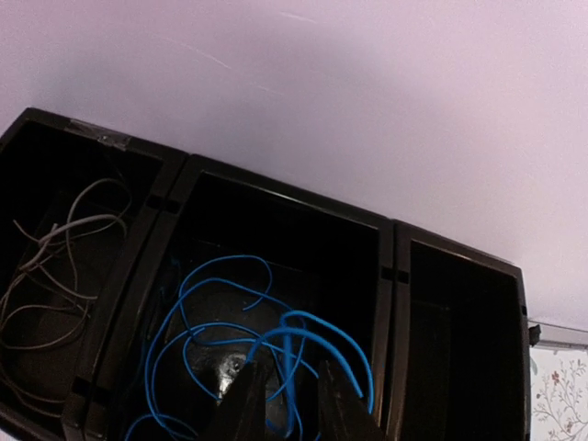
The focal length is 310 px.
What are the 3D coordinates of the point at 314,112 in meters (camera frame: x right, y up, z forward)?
(0.010, 0.045, 0.130)

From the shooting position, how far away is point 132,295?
0.375 ft

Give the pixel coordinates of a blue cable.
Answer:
(319, 321)

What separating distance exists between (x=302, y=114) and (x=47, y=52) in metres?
0.14

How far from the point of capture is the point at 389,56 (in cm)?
10.1

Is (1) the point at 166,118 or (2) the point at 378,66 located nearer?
(2) the point at 378,66

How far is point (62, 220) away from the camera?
0.616 feet

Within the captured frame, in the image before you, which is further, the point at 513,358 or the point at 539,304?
the point at 539,304

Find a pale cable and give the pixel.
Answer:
[79,222]

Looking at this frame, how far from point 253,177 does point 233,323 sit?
0.10 m

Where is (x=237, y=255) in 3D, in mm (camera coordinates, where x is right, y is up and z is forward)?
(-38, -28, 217)

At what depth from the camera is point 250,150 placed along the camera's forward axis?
15.5 cm

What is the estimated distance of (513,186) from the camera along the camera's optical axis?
0.14 metres

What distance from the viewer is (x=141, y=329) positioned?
11.6 centimetres

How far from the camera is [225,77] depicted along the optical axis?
121mm

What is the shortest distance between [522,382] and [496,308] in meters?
0.06

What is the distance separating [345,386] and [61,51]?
7.38 inches

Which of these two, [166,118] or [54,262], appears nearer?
[166,118]

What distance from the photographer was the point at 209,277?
0.671 ft
